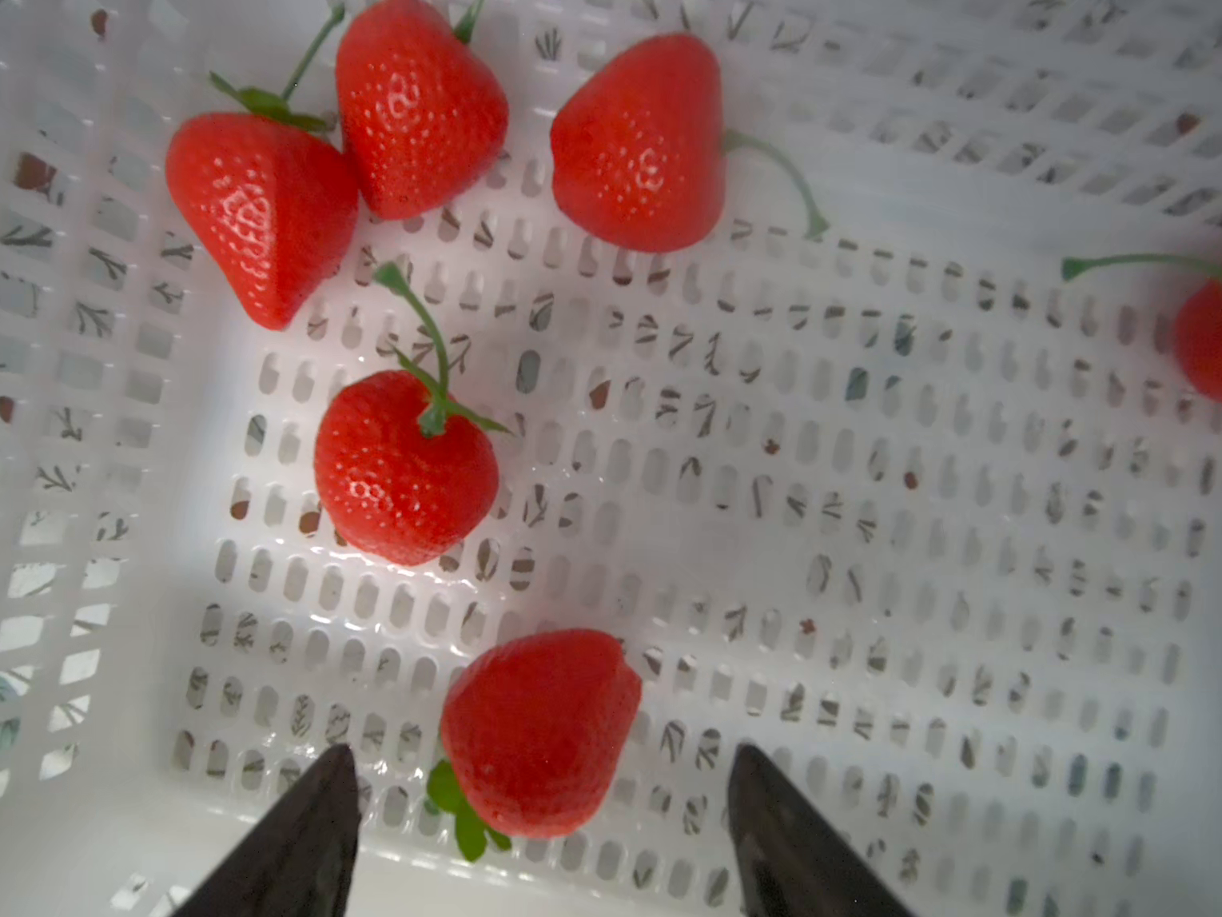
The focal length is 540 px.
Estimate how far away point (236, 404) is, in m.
0.15
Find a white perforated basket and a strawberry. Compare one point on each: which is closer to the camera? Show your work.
White perforated basket: pixel (869, 468), depth ~ 14.0 cm
Strawberry: pixel (422, 97), depth ~ 11.1 cm
Comparison: 11.1 < 14.0
Answer: strawberry
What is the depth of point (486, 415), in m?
0.14
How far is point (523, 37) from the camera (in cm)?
12.4
